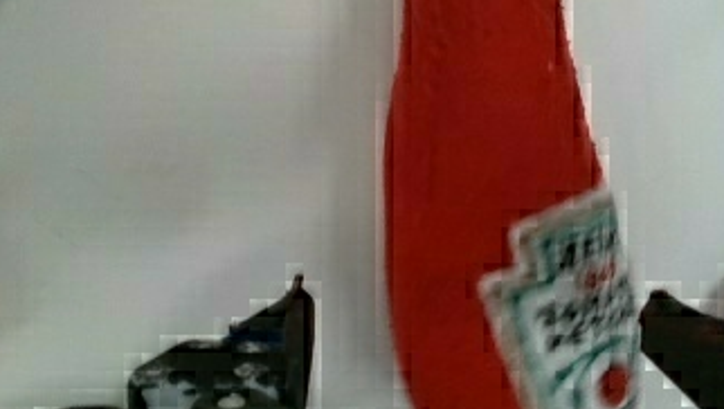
Prompt: Checking: how far is the surface at 374,176 from my camera right now? Tell me briefly.
Response: Depth: 22 centimetres.

Prompt: Estimate the distance between the camera and the surface at 118,14. Tell me briefly.
Response: 20 centimetres or so.

Prompt: The surface at 560,194 or the surface at 120,275, farther from camera? Answer in a sentence.
Response: My answer is the surface at 120,275.

Prompt: What's the depth to the surface at 682,68? Answer in a sentence.
Response: The camera is 22 centimetres from the surface at 682,68.

Prompt: Give me the range from the camera to the surface at 118,59. Tell me briefly.
Response: 20 centimetres, roughly.

Prompt: Say the depth of the surface at 70,138. Tell me briefly.
Response: Around 20 centimetres.

